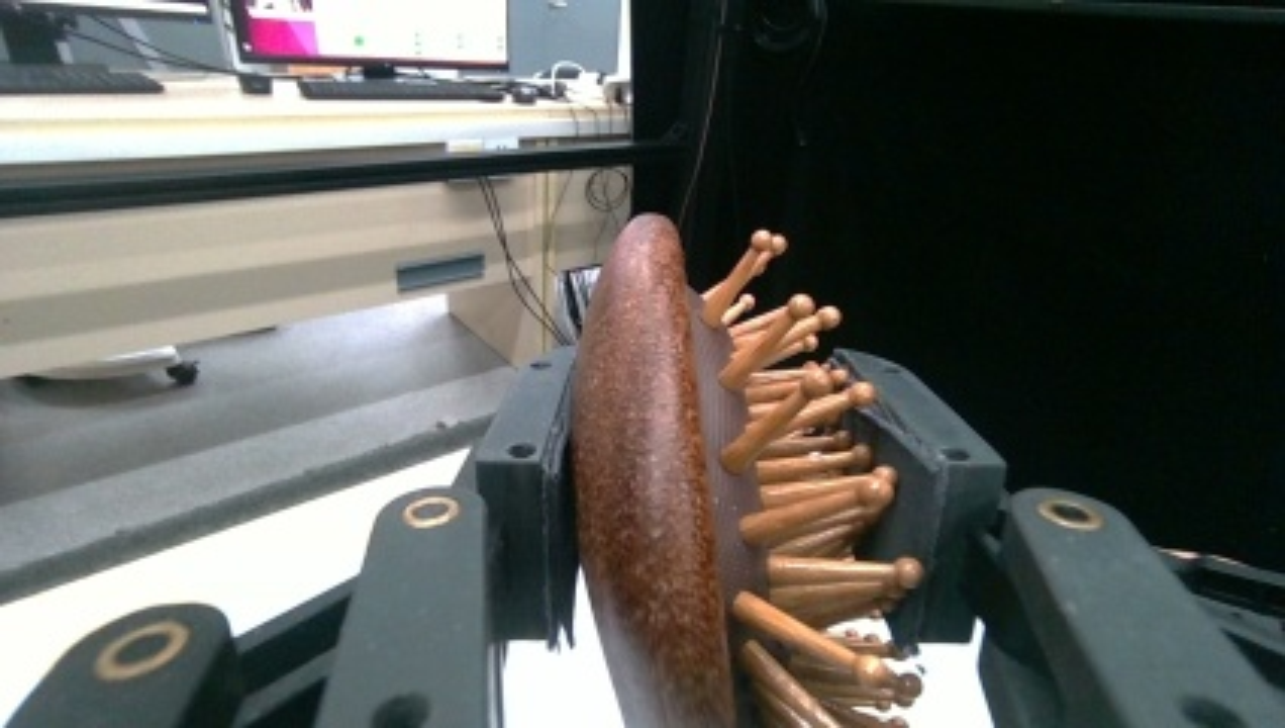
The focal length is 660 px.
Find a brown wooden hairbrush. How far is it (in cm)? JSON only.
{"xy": [683, 462], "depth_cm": 7.0}
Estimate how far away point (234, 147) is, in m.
1.115
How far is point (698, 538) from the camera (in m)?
0.067
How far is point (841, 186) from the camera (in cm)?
138.7
